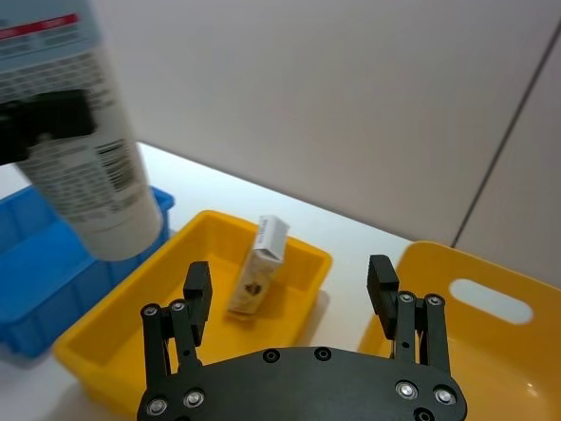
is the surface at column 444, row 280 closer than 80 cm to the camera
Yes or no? Yes
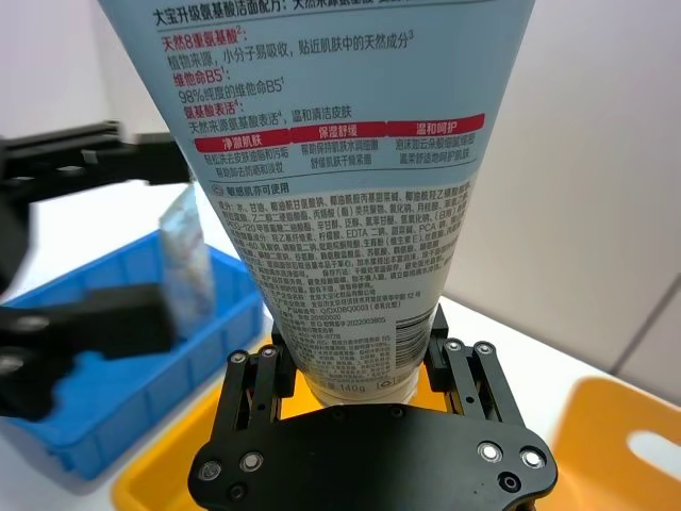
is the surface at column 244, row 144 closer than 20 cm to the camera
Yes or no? Yes
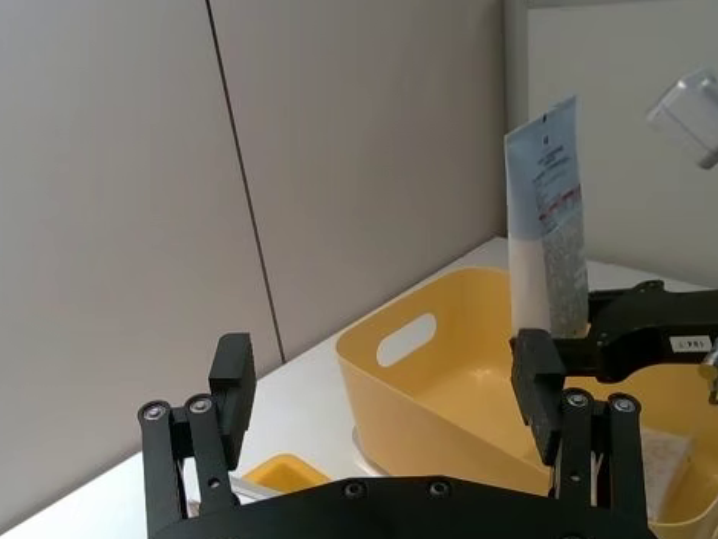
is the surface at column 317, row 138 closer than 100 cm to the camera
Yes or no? Yes
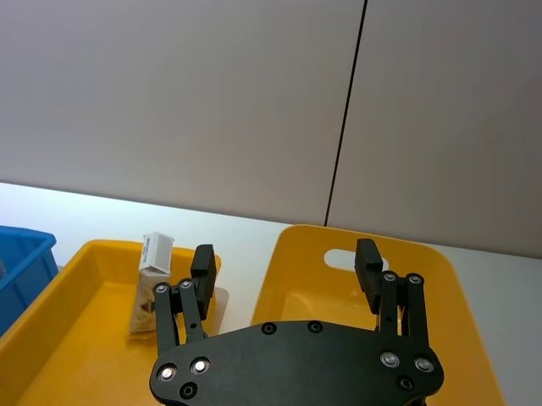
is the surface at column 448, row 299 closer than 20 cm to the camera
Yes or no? No
